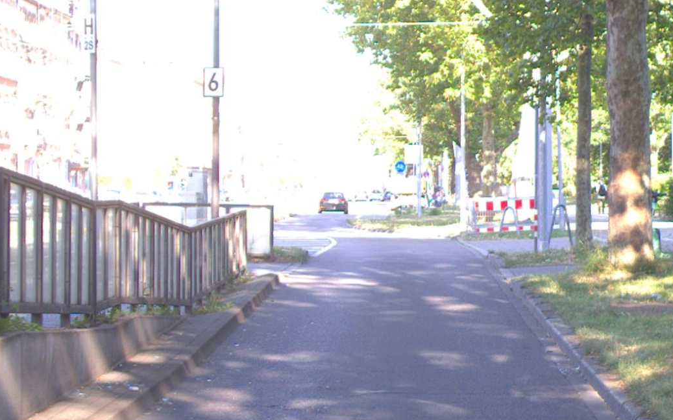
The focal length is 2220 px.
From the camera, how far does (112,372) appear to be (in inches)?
628

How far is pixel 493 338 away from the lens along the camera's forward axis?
73.6 ft

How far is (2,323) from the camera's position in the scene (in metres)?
12.6

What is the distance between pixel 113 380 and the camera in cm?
1597

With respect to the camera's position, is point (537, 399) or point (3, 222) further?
point (537, 399)

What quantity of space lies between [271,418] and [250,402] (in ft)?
3.35

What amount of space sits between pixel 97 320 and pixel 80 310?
2509 mm

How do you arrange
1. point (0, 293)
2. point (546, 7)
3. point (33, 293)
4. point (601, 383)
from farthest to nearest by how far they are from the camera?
point (546, 7), point (601, 383), point (33, 293), point (0, 293)

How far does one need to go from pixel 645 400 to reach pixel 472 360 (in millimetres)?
4352

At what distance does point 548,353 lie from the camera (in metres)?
21.0

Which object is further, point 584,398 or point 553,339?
point 553,339

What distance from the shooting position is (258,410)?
1572 cm

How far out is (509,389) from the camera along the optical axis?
17.5 metres

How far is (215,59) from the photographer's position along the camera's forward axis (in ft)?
95.4

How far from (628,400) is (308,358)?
418 centimetres

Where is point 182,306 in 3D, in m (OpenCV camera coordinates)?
(-1.50, 0.93, 21.64)

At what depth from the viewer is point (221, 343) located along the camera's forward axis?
2001 centimetres

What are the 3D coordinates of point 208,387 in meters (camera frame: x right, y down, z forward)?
(-1.00, 1.36, 17.27)

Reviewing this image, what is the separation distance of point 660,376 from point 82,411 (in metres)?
4.99

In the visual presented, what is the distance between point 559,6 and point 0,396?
25.4m

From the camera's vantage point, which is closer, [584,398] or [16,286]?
[16,286]

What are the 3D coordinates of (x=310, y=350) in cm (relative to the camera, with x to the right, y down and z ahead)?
(-24, 131, 2074)

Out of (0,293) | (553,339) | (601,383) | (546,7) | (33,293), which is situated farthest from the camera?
(546,7)
